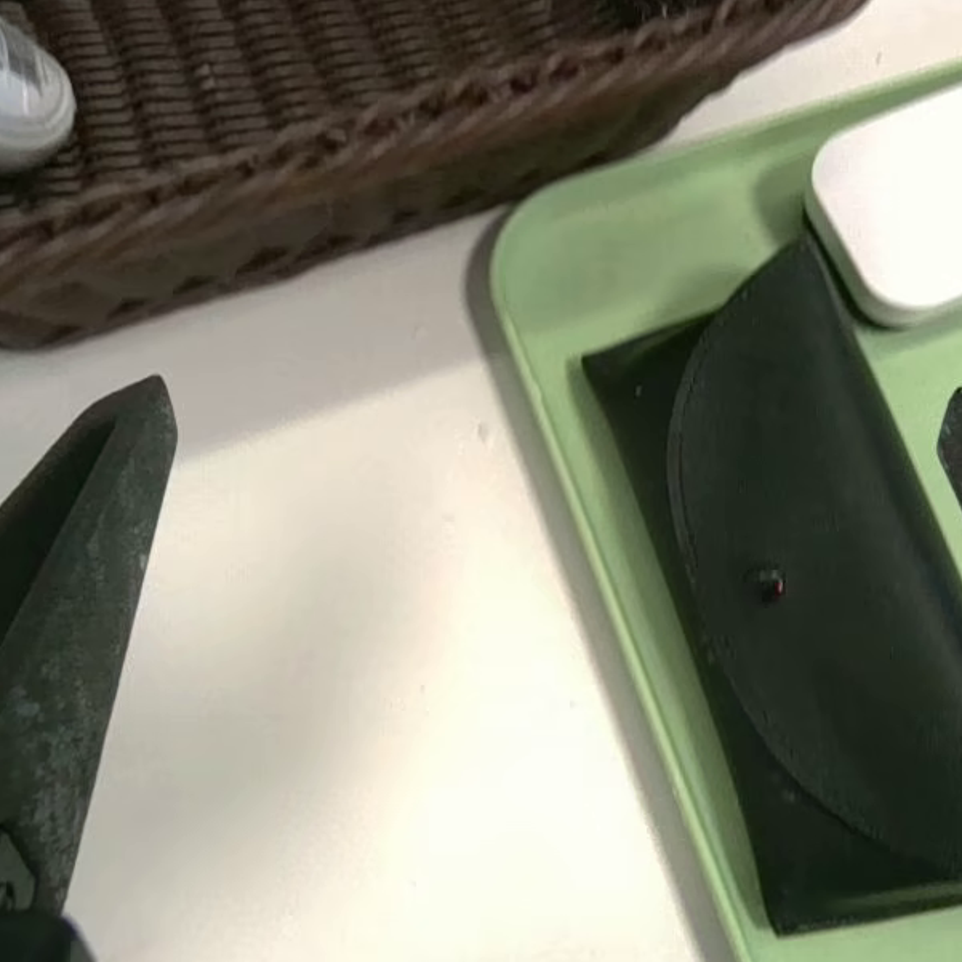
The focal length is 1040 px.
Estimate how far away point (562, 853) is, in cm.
26.7
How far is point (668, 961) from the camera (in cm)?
25.8
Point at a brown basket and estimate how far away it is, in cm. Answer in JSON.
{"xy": [362, 44], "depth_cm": 34.3}
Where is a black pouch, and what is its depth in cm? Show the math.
Pixel: (903, 820)
Opposite edges: (684, 326), (932, 906)
Size in pixels = √((932 - 684)² + (906 - 326)²) = 631 px
Real size ≈ 15.7 cm
Depth = focal length · real size / size in pixels = 1040 · 15.7 / 631 = 25.9 cm
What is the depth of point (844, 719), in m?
0.243
